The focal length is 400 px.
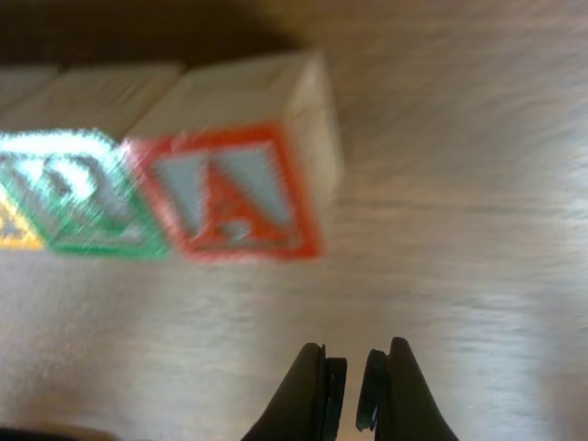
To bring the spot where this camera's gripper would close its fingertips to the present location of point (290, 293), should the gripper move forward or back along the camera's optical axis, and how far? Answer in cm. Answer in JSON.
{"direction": "forward", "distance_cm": 4.5}

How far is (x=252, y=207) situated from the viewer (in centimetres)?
7.2

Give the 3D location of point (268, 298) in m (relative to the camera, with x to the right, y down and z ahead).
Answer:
(-0.009, 0.028, 0.145)

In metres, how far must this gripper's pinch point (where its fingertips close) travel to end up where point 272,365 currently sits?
0.092

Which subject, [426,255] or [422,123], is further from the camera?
[426,255]

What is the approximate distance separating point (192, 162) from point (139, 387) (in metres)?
0.201

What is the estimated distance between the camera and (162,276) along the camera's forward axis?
149mm

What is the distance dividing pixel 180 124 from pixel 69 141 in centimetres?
2.1

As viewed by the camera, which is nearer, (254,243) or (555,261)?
(254,243)

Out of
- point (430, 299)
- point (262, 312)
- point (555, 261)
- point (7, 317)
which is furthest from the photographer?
point (7, 317)

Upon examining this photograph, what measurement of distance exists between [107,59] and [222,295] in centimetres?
8.7

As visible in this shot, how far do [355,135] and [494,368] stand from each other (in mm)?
114

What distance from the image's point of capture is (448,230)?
0.107 meters

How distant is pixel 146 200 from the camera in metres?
0.076

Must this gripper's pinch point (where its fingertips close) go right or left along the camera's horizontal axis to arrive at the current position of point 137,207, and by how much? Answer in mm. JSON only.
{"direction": "left", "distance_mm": 38}

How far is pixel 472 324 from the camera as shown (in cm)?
13.1

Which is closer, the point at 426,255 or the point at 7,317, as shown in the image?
the point at 426,255

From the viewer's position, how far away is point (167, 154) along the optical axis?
6.7 centimetres

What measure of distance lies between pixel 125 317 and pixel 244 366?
5.6 centimetres

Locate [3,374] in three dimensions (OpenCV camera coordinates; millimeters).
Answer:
(-172, 91, 250)

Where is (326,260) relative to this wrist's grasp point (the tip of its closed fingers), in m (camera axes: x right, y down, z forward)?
(0.002, -0.022, 0.030)

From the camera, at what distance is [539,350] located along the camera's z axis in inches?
5.30

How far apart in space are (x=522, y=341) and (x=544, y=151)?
0.079 meters

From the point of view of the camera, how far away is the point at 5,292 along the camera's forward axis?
181 millimetres

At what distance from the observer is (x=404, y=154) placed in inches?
3.69

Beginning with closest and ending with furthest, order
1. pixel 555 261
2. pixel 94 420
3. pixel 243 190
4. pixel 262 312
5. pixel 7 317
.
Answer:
pixel 243 190 < pixel 555 261 < pixel 262 312 < pixel 7 317 < pixel 94 420

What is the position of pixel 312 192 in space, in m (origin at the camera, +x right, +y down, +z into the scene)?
(0.004, -0.005, 0.076)
